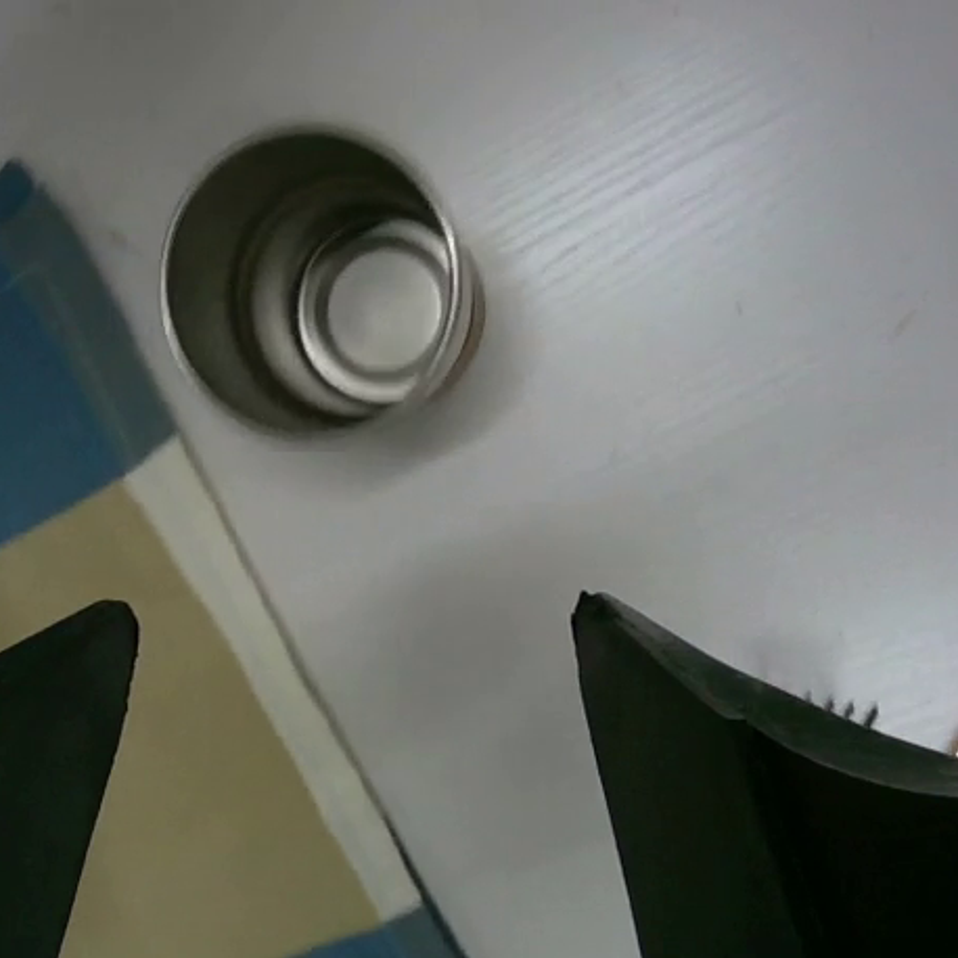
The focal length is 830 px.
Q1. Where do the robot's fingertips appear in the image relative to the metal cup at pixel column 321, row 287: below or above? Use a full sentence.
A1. The robot's fingertips appear below the metal cup at pixel column 321, row 287 in the image.

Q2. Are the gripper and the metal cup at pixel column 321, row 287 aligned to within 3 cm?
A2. no

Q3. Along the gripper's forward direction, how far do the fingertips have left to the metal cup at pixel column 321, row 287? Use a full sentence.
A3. Along the tool axis, the metal cup at pixel column 321, row 287 sits beyond the tool tip by 15.9 cm.

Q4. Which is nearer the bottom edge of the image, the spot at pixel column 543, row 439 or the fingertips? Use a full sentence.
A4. The fingertips are nearer the bottom of the image than the spot at pixel column 543, row 439.

